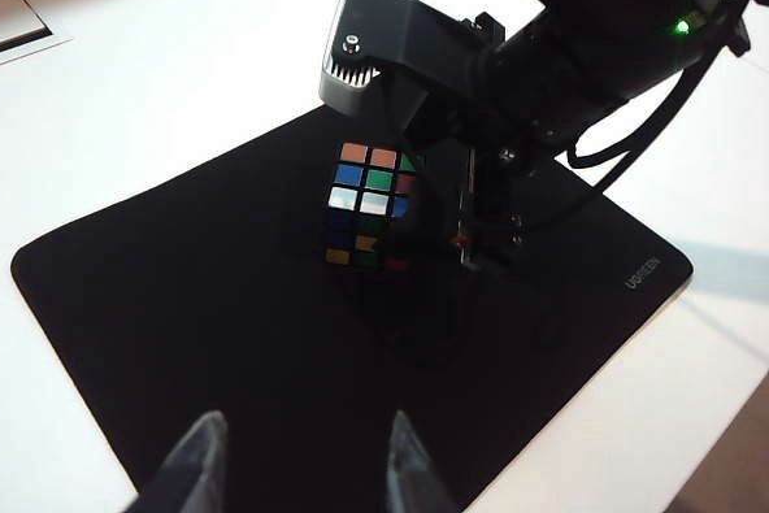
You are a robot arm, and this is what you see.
Would you say the cube near (366, 208) is less than 54 centimeters from the gripper's fingertips? yes
